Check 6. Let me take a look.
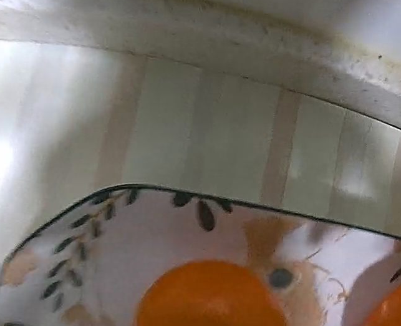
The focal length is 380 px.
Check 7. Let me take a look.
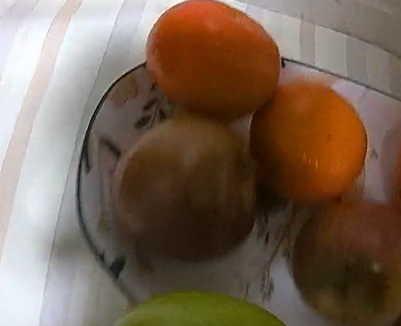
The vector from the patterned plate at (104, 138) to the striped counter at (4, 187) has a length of 2.6 inches.
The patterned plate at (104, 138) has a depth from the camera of 7.4 inches.
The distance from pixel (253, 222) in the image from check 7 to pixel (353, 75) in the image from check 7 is 6.4 inches.
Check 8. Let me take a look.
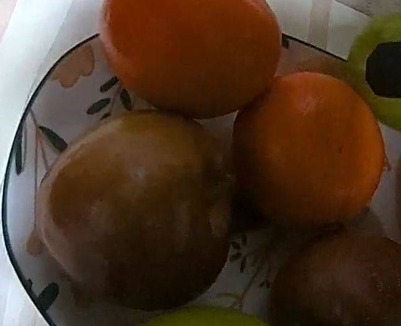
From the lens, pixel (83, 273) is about 4.2 inches away.
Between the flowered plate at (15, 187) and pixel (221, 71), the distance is 3.3 inches.
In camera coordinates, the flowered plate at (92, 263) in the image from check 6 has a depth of 6.5 inches.
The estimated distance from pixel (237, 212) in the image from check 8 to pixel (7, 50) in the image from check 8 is 5.4 inches.
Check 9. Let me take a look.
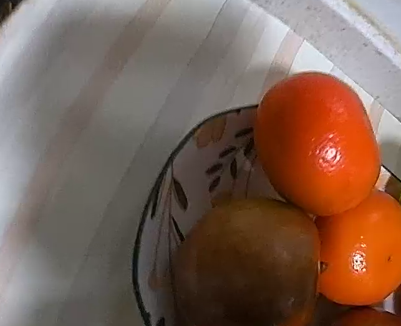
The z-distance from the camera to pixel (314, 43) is 9.5 inches.
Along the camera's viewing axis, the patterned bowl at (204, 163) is 7.1 inches out.
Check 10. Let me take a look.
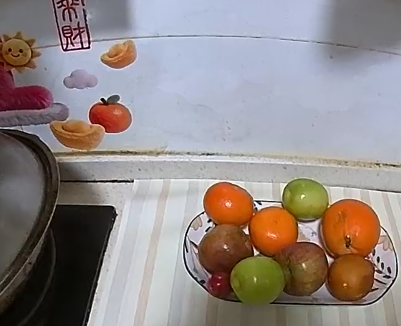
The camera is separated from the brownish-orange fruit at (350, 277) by 15.2 inches.
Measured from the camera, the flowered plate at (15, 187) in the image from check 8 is 5.1 inches away.
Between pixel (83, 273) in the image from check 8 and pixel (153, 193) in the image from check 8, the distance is 1.3 inches.
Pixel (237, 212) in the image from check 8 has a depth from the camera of 6.5 inches.
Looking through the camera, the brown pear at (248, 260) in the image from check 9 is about 5.2 inches away.
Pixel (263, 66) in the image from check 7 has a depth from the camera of 6.7 inches.
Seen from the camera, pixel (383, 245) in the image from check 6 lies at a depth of 6.9 inches.
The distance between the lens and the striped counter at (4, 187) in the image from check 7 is 7.6 inches.
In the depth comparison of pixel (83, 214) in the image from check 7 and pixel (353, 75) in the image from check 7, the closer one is pixel (83, 214) in the image from check 7.
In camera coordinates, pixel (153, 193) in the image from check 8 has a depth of 4.0 inches.
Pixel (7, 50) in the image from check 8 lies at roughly 6.6 inches from the camera.
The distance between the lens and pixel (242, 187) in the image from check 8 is 5.6 inches.
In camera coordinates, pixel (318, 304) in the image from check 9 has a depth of 7.7 inches.
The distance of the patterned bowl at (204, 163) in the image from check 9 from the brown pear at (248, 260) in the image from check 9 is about 2.4 inches.
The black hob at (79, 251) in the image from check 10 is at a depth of 19.3 inches.
